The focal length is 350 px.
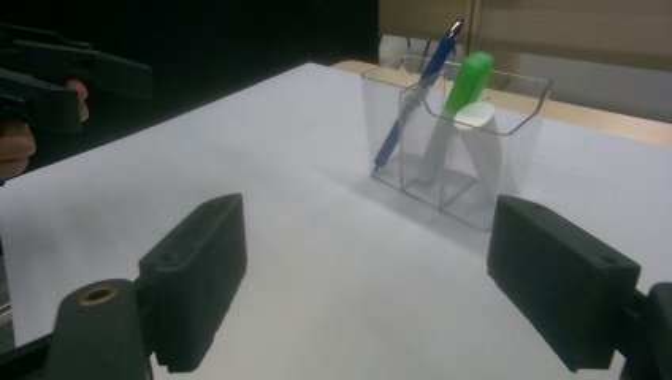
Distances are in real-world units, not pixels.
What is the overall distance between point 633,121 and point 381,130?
33.5 cm

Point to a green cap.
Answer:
(454, 111)

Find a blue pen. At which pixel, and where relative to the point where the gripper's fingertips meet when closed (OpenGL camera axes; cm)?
[416,98], offset (5.0, 7.5, -13.5)

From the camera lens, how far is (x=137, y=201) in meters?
0.351

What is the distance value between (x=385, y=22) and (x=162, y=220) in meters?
1.863

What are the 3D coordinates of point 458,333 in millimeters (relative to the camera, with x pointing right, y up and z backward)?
(74, -85, -205)

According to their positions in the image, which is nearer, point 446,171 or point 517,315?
point 517,315

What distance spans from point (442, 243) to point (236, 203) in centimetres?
21.0

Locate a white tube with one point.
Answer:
(484, 146)

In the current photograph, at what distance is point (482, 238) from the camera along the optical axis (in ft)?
0.858

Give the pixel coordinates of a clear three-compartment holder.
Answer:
(455, 138)

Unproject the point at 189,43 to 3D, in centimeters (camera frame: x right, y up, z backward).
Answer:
(-35.6, 36.3, -84.0)

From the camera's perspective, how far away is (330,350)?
0.675 feet

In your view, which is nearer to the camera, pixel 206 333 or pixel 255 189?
pixel 206 333

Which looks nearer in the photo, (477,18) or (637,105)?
(477,18)

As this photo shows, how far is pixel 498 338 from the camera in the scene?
0.656ft

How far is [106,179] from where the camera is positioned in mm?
391

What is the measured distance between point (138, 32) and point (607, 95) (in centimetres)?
215.9

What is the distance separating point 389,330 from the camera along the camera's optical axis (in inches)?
8.33

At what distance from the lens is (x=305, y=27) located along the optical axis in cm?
108.2

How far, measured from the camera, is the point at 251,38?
0.958 m
